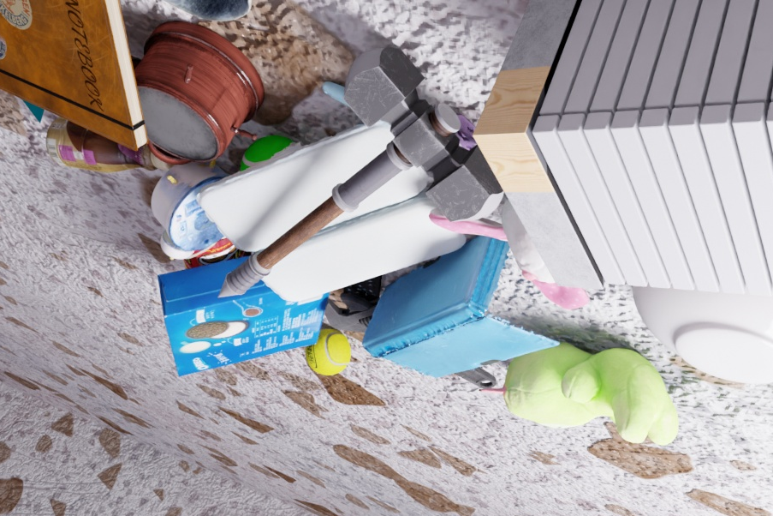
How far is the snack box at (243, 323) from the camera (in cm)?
98.4
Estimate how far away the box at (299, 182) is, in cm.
74.0
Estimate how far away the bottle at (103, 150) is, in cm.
86.9
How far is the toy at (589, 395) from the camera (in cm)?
84.9
